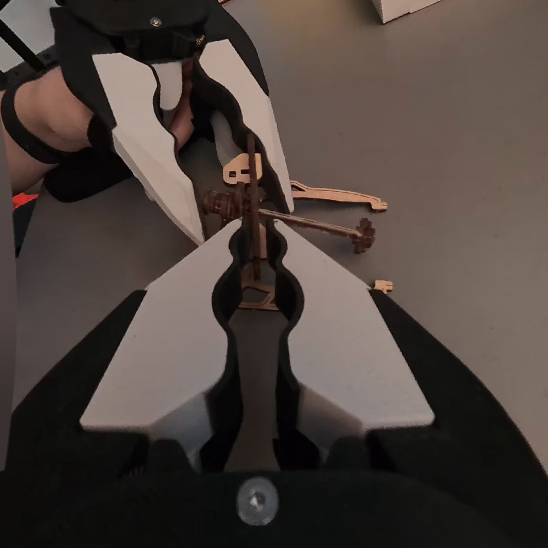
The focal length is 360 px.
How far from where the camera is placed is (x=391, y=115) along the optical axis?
0.218 meters

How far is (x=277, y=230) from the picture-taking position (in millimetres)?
121

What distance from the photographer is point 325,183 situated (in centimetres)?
21.4

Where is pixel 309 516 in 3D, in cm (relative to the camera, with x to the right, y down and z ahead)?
(0.5, 3.2, 5.1)

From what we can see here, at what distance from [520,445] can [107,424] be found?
0.233 ft

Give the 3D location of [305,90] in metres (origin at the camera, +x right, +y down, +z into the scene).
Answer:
(0.023, -0.138, 0.260)

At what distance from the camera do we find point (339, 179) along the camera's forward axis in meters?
0.212

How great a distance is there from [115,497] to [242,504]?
0.059 ft

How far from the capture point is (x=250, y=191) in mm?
153

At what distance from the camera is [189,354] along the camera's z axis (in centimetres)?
7.8

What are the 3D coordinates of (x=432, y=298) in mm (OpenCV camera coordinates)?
(70, 10, 163)

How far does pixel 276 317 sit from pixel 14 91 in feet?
0.775

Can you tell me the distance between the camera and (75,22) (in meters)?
0.161

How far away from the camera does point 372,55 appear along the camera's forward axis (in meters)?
0.248

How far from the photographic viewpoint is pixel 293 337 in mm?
82
